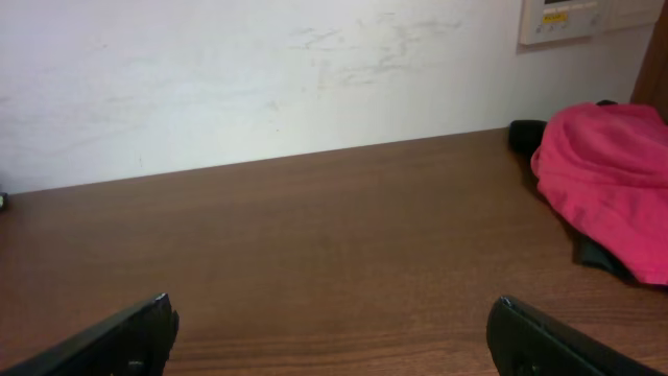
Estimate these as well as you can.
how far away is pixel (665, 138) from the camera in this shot ~35.9 cm
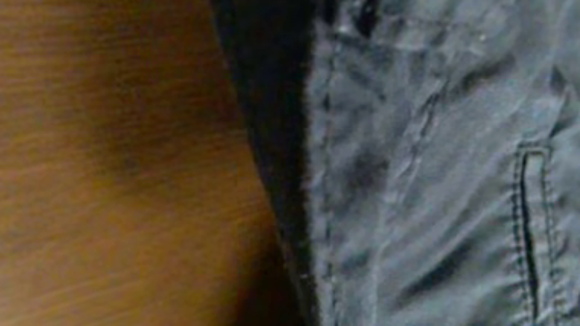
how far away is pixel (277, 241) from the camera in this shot ~13.5 cm
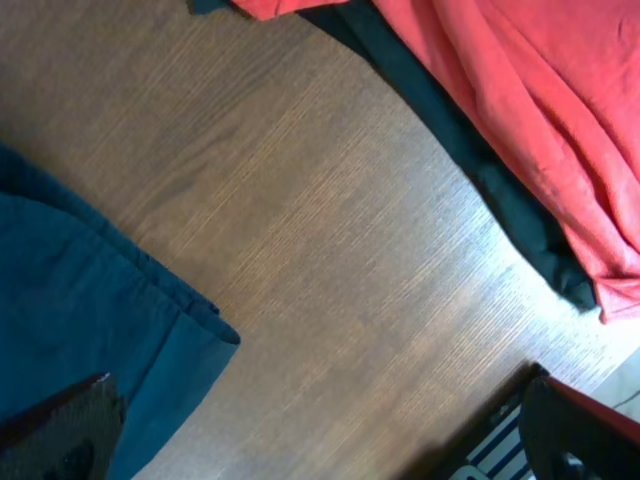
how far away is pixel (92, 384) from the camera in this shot ~8.5 cm
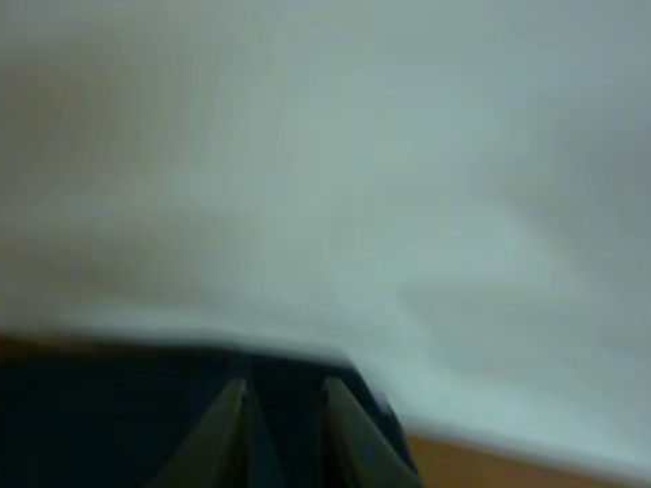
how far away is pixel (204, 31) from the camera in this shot ~17.0 cm
